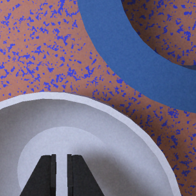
> If I'm looking through this camera, how far away is the bowl at [61, 130]?
~161 millimeters.
> Estimate depth: point [82, 127].
~159 millimeters.
> From the camera, how far is point [28, 119]?
~151 millimeters.
> How far from the camera would you say point [88, 143] is?
~162 millimeters.
> What's the range from the camera to point [17, 134]?
~157 millimeters.
